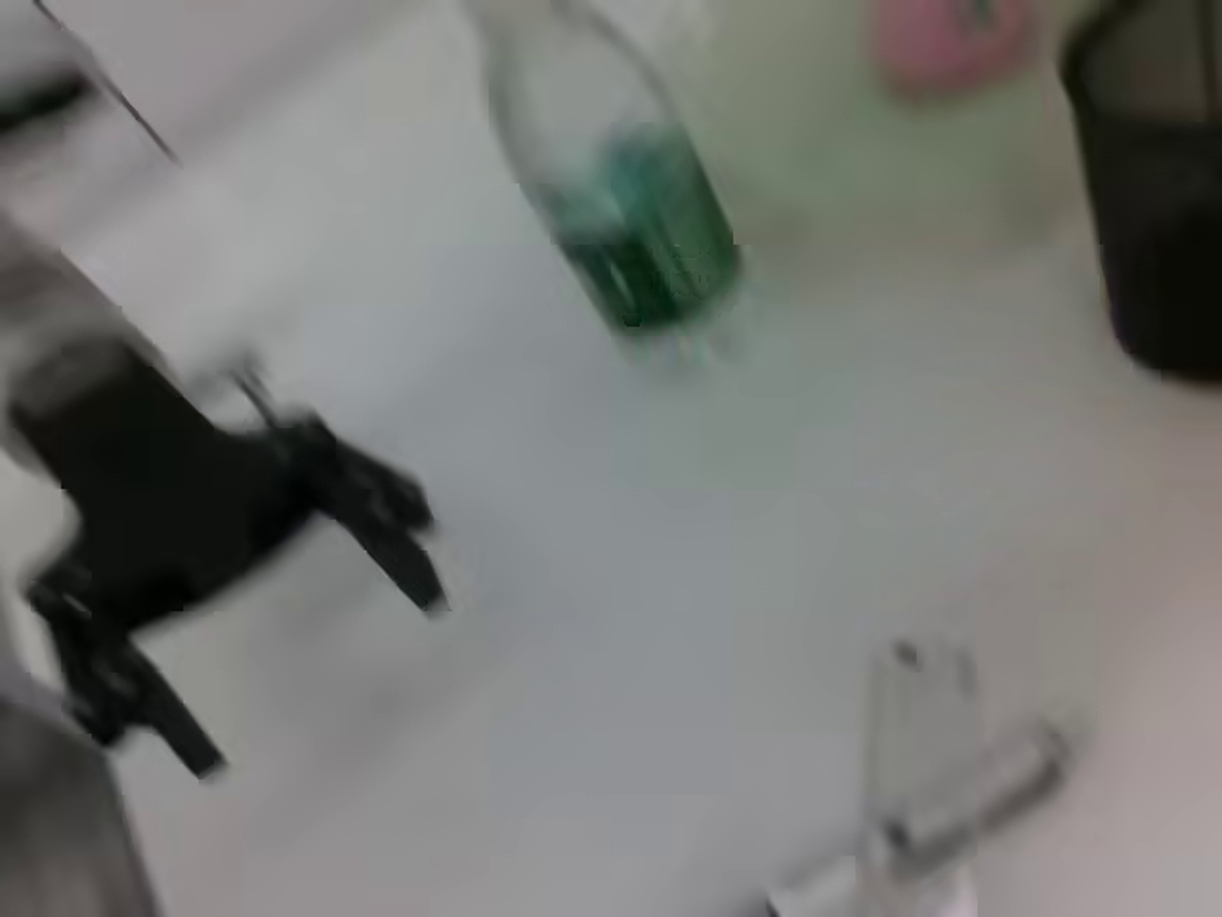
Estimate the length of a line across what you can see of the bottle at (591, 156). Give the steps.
True size ≈ 5.8 cm
Opposite edges: (524, 190), (676, 114)
Apparent size = √((676 − 524)² + (190 − 114)²) = 170 px
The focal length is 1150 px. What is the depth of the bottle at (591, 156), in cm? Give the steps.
Distance from the camera = focal length × true size / apparent size = 1150 × 5.8 / 170 = 39.2 cm
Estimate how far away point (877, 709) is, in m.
0.328
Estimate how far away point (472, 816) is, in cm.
36.3
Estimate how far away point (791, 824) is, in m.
0.316
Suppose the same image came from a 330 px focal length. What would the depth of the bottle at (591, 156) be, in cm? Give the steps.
Distance from the camera = focal length × true size / apparent size = 330 × 5.8 / 170 = 11.3 cm
